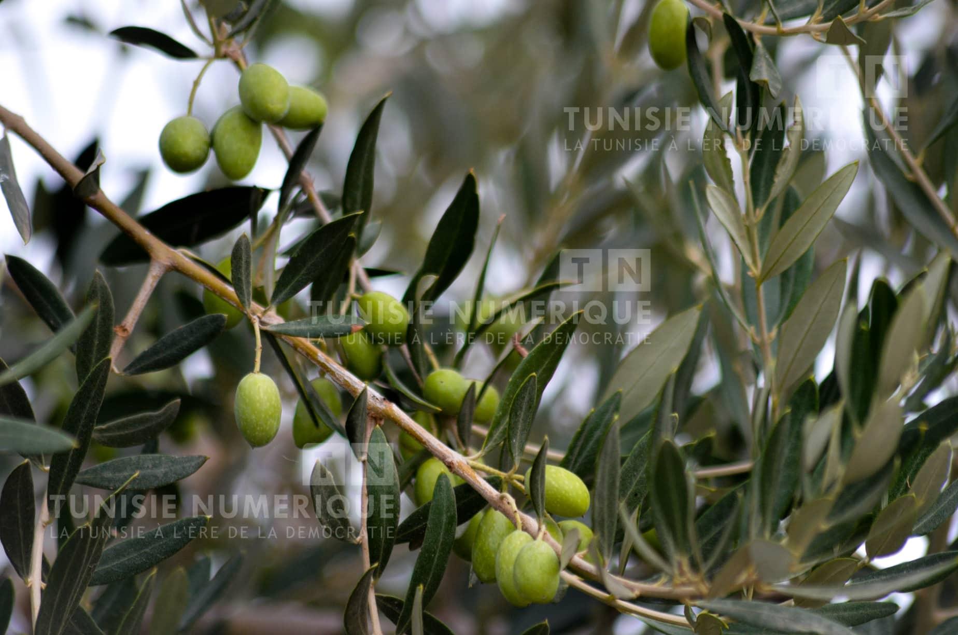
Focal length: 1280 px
| the green olive near (510, 566) z distance from camera | 0.316 m |
| the olive with glossy skin near (237, 143) range from camera | 0.389 m |
| sensor-to-unripe olive fruit near (489, 543) distance | 0.336 m |
